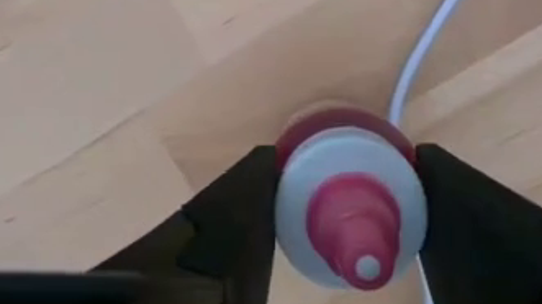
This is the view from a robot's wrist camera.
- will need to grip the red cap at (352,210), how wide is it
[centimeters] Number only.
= 1.4
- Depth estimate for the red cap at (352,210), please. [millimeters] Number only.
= 79
